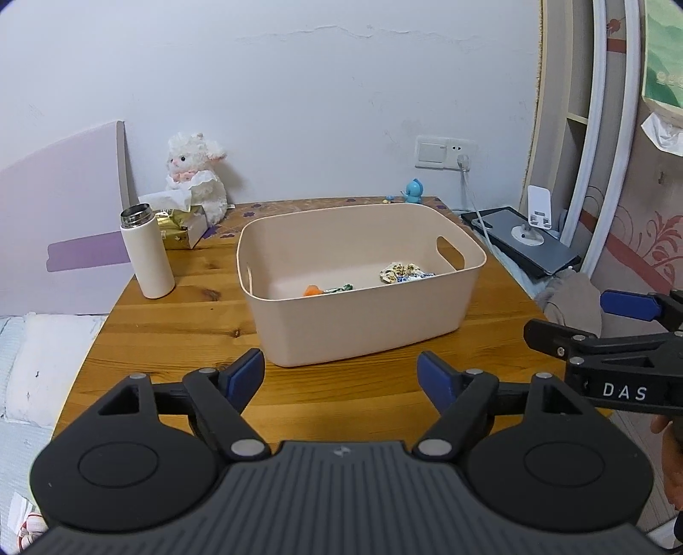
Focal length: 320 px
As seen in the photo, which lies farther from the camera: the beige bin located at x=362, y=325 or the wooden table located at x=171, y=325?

The wooden table

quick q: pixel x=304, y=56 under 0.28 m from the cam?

No

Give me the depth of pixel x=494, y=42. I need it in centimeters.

61.7 cm

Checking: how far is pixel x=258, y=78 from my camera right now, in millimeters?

636 mm

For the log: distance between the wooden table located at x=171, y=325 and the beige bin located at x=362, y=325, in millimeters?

294 mm

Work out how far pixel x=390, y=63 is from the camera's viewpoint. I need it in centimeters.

65.1 cm

